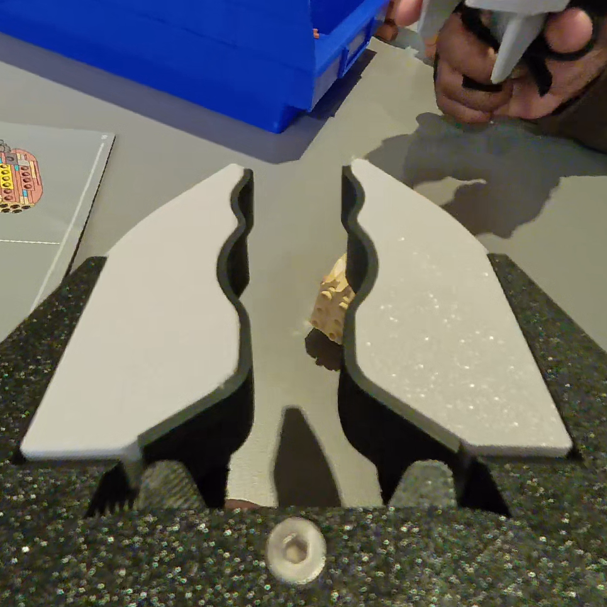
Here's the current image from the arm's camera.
The picture puts the surface at (200, 544) at a depth of 56 mm.
Relative to the camera, the small tan lego assembly @ (334, 301) sits at a depth of 196 mm.
Going straight from the surface at (220, 300) to the small tan lego assembly @ (334, 301) covers 114 mm.
